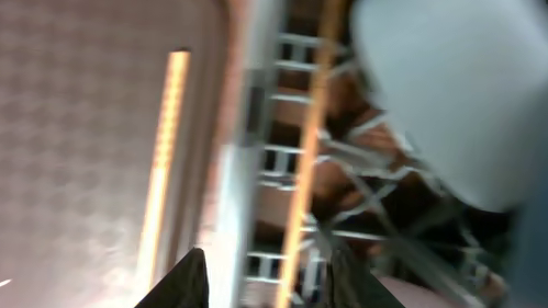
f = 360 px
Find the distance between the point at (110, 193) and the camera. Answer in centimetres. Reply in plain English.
Estimated at 22.5 cm.
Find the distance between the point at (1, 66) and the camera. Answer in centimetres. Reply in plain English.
Estimated at 21.2 cm.
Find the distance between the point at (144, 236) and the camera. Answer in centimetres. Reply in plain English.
Estimated at 22.8 cm.
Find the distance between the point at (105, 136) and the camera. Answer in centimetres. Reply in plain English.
Estimated at 22.1 cm.
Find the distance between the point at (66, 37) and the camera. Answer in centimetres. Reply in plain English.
Estimated at 21.4 cm.
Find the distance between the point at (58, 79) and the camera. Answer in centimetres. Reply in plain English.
Estimated at 21.6 cm.
